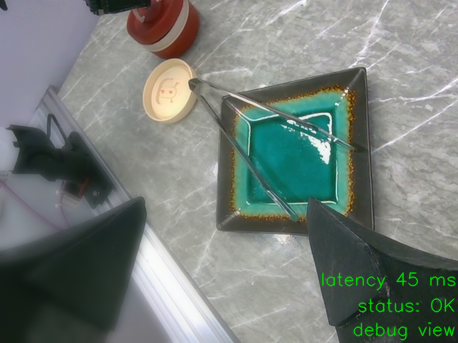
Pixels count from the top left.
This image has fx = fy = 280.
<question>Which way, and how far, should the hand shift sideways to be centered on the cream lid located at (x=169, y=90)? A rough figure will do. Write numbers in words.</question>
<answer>twelve centimetres left</answer>
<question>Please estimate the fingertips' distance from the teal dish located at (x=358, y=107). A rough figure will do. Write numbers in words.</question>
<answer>twenty-six centimetres</answer>
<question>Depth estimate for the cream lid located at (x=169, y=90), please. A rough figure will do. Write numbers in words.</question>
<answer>fifty-two centimetres</answer>
